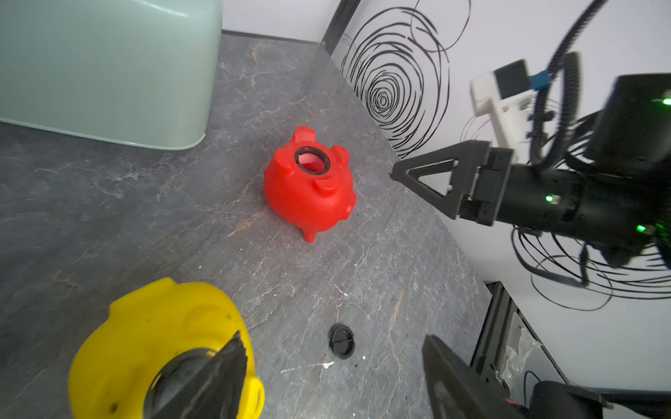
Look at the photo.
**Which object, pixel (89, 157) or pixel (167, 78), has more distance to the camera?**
Pixel (89, 157)

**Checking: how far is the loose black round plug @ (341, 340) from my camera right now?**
30.0 centimeters

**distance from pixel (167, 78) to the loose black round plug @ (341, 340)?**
32.1 centimeters

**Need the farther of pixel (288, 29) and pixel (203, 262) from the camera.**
Pixel (288, 29)

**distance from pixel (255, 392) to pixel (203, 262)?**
14.9 centimeters

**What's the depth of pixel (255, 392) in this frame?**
15.9 centimeters

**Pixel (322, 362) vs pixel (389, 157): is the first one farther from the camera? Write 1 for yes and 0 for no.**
0

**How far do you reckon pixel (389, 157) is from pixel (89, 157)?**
49.6 centimeters

